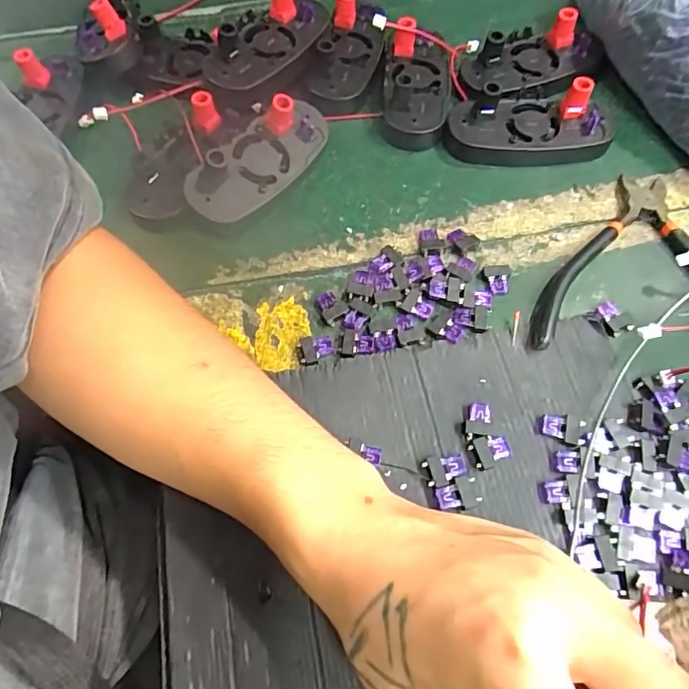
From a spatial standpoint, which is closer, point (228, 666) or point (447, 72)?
point (228, 666)

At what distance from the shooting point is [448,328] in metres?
0.304

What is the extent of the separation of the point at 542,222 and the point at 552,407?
0.430ft

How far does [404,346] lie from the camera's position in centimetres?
30.2

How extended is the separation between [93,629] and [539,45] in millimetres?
508

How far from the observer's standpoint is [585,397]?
28.2 cm

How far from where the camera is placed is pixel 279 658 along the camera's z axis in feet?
0.781

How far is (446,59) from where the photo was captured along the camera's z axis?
39.5 cm

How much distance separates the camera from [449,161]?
1.204 feet

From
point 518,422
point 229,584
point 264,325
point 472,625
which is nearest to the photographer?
point 472,625

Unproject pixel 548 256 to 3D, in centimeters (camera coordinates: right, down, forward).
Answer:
(13.0, -5.6, 32.9)

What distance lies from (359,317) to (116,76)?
0.279 meters

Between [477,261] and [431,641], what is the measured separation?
0.745ft

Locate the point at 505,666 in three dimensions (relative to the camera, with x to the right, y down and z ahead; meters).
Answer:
(0.046, 0.092, 0.148)

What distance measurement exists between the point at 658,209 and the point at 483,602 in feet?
0.954

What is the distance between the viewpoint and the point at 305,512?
0.201 meters

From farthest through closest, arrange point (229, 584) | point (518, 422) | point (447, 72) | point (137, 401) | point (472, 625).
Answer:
1. point (447, 72)
2. point (518, 422)
3. point (229, 584)
4. point (137, 401)
5. point (472, 625)

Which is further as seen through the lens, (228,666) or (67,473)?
(67,473)

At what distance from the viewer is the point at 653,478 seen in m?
0.261

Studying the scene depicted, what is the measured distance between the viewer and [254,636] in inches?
9.49

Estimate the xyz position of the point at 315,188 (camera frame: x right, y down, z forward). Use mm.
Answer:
(-21, -109, 361)

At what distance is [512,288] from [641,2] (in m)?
0.216

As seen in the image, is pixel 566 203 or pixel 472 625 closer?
pixel 472 625
